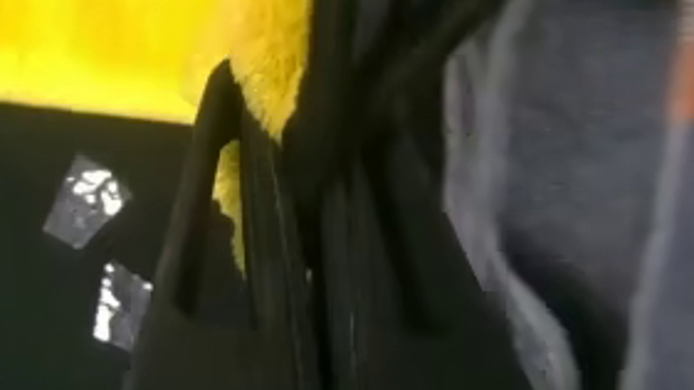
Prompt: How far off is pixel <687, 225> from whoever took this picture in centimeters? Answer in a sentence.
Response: As far as I can tell, pixel <687, 225> is 20.0 centimetres from the camera.

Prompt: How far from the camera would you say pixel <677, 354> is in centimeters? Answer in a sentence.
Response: Pixel <677, 354> has a depth from the camera of 20.6 centimetres.

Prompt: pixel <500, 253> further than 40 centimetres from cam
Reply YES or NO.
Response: NO

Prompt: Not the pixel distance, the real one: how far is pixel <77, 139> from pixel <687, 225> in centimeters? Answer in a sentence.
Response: The distance separating pixel <77, 139> and pixel <687, 225> is roughly 16.8 centimetres.

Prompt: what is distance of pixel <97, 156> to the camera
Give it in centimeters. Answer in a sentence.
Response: Looking through the camera, pixel <97, 156> is about 24.2 centimetres away.

